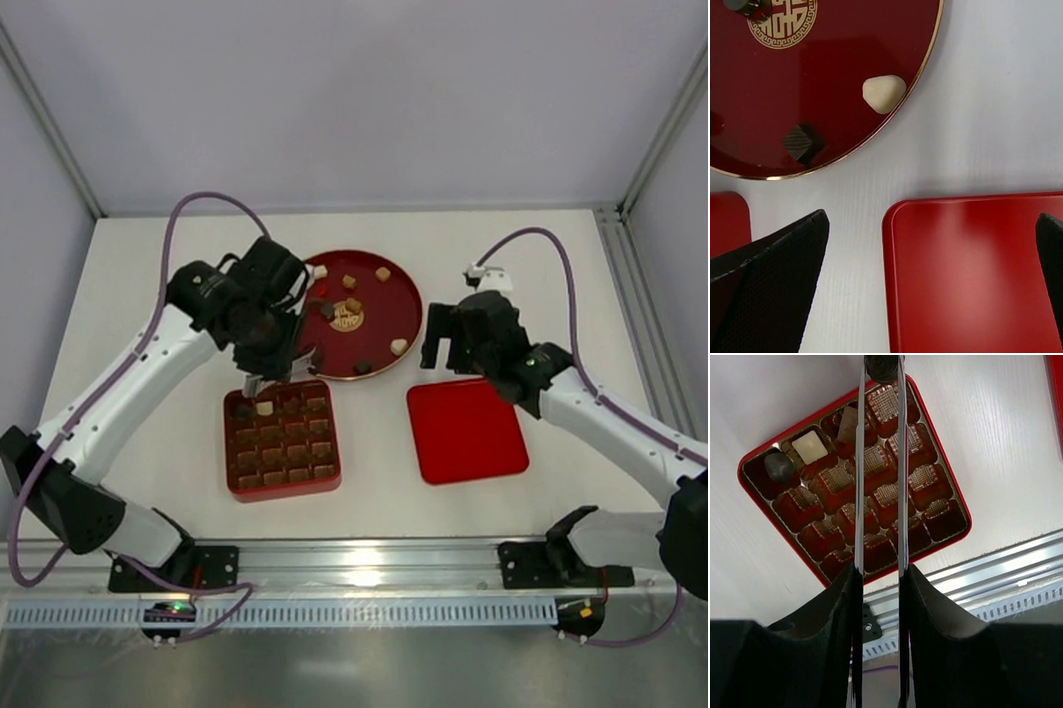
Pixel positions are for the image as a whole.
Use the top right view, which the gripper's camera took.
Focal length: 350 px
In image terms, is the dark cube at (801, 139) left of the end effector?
Yes.
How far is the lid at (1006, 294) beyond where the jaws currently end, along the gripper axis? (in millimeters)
Around 20 mm.
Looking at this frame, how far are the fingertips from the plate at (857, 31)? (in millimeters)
Around 204 mm.
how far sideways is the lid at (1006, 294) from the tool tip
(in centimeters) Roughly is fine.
6 cm right.
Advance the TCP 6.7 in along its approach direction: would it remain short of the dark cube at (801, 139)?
No.
